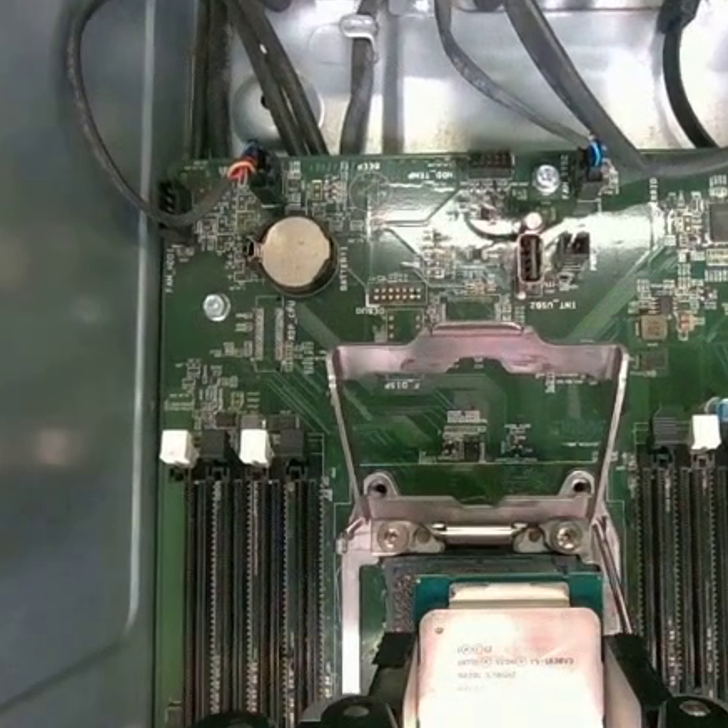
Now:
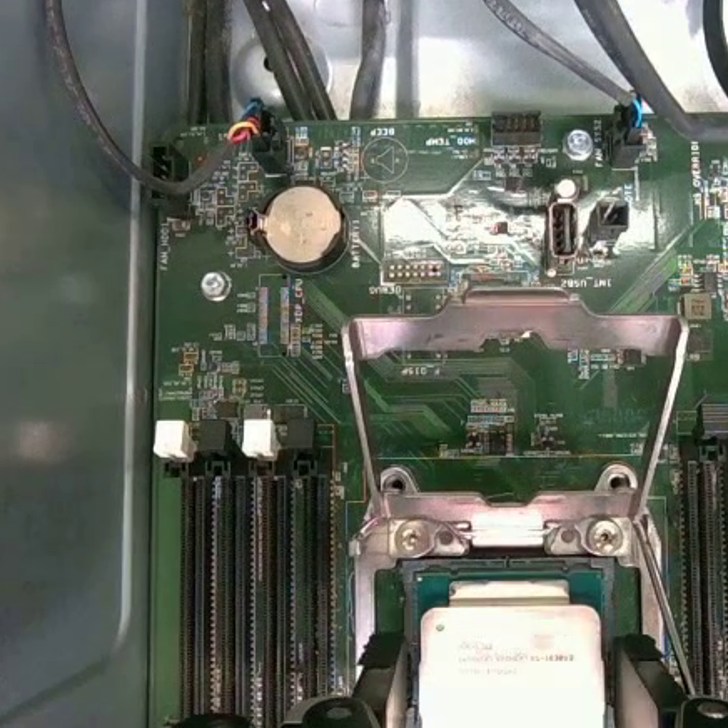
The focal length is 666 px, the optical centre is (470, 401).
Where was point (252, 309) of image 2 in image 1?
[250, 328]
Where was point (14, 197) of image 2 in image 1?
[39, 235]
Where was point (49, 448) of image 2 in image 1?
[66, 454]
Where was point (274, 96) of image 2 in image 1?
[270, 130]
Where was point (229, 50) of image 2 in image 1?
[229, 88]
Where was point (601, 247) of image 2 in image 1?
[567, 273]
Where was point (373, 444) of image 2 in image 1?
[357, 453]
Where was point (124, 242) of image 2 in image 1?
[133, 268]
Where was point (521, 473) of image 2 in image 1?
[492, 478]
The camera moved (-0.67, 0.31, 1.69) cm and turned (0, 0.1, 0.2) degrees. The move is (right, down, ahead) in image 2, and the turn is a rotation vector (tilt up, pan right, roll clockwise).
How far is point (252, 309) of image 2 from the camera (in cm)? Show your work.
In image 1: (250, 328)
Lens distortion: small
With the camera's turn undone = (250, 328) rotated by (0, -0.1, -0.2) degrees = (248, 329)
Shift in y = 329 − 309 = 20 px
Pixels from centre = 329 − 401 = -72 px
Depth = (focal length × move down − pixels from centre × move ahead) / shift = (666 × 0.31 − (-72) × 1.69) / 20 = (206.46 − (-121.68)) / 20 = 328.14 / 20 = 16.4 cm
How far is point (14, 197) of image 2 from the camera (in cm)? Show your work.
In image 1: (39, 235)
Lens distortion: small
With the camera's turn undone = (39, 235) rotated by (0, -0.1, -0.2) degrees = (37, 236)
Shift in y = 236 − 197 = 39 px
Pixels from centre = 236 − 401 = -165 px
Depth = (focal length × move down − pixels from centre × move ahead) / shift = (666 × 0.31 − (-165) × 1.69) / 39 = (206.46 − (-278.85)) / 39 = 485.31 / 39 = 12.4 cm
